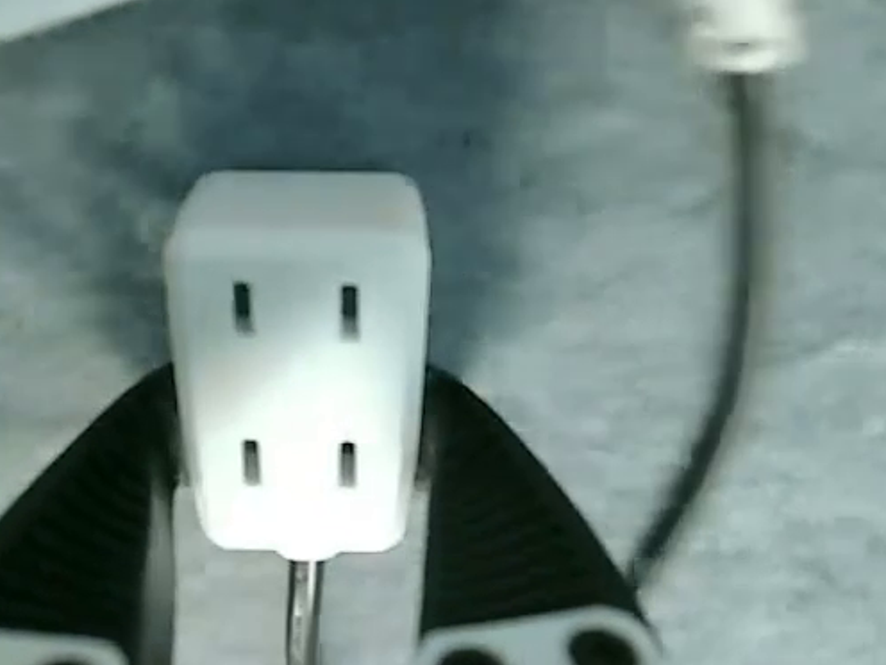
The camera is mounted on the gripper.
How much is the width of the white plug at 297,270 in cm?
3.1cm.
Please estimate the real-world length of the white plug at 297,270, taking its longest visible dimension. In cm, please.
5.3cm.
For this image, determine the depth of the white plug at 297,270. In cm, please.
9.2cm.
